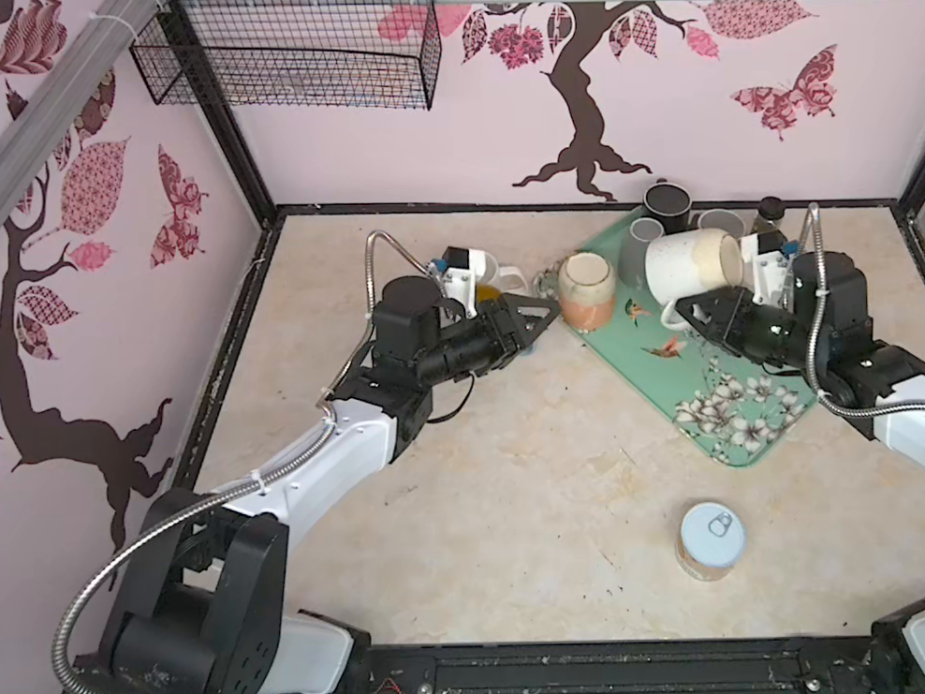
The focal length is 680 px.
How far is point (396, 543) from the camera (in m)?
0.870
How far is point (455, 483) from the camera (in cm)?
91.2
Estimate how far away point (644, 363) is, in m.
1.019
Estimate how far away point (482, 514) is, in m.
0.886
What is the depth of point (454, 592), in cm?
82.3
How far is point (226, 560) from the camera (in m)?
0.430
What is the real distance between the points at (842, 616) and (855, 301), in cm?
42.6
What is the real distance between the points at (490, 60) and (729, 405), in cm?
63.4
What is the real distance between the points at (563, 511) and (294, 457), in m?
0.452
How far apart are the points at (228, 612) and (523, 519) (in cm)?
49.9
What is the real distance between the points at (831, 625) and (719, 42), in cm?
81.2
